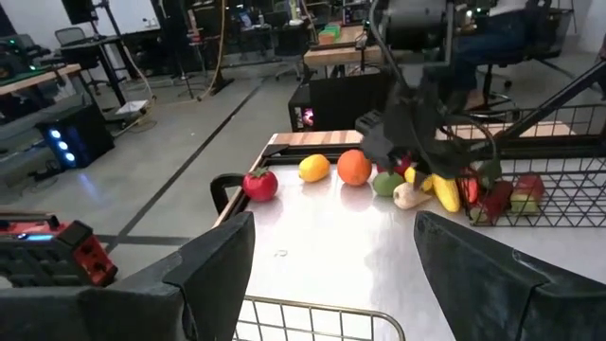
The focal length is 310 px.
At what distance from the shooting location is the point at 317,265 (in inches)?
18.98

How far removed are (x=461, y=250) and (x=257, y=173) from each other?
1.855 ft

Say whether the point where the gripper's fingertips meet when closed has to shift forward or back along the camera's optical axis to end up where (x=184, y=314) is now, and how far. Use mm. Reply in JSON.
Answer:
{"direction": "back", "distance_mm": 52}

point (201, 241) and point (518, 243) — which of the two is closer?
point (201, 241)

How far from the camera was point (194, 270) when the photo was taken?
2.50 inches

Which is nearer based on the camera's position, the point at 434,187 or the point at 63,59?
the point at 434,187

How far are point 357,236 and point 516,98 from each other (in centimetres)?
291.0

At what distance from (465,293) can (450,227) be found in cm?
1.9

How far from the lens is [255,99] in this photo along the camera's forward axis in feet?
12.985

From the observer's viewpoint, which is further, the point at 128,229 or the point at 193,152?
the point at 193,152

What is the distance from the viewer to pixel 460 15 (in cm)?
34.6

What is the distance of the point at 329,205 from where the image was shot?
1.988 ft

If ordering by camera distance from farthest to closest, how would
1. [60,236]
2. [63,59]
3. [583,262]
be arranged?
[63,59] > [60,236] > [583,262]

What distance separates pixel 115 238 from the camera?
77.10 inches

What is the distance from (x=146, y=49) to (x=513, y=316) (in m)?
5.566

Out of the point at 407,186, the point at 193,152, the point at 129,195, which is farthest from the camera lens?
the point at 193,152

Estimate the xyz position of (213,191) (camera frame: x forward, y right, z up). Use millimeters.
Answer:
(688, -208, -41)

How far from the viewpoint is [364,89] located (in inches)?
70.49

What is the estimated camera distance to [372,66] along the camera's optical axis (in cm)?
188.8

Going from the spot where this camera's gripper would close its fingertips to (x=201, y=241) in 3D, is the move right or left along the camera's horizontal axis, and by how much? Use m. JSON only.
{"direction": "left", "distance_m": 0.037}

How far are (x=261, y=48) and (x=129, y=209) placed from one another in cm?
334.8

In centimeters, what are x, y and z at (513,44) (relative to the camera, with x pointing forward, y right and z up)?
(203.6, 139.5, 87.0)

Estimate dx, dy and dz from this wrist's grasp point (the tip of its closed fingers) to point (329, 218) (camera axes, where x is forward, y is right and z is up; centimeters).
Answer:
(46.3, 3.5, -6.4)

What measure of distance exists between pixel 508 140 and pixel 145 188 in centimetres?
250.4

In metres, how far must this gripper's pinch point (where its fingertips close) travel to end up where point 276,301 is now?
0.217

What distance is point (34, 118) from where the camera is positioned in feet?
9.076

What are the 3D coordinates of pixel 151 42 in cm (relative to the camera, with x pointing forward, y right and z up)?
(458.0, -232.2, 198.0)
